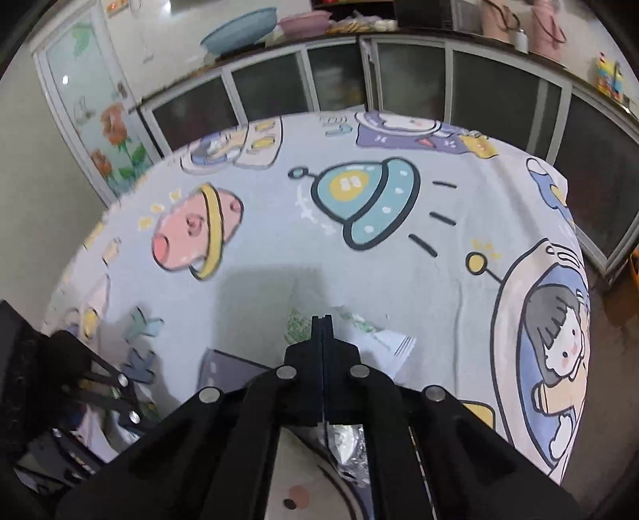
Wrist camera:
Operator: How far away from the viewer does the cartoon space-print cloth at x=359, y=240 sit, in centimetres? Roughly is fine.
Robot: 23 cm
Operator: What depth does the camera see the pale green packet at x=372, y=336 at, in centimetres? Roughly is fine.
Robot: 14 cm
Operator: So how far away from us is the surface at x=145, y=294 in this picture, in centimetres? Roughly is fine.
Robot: 24 cm
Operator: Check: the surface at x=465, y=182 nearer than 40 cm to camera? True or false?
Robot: true
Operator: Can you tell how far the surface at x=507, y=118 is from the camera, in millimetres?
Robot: 664 mm
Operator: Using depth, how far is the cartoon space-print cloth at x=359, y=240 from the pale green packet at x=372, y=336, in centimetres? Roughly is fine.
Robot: 12 cm
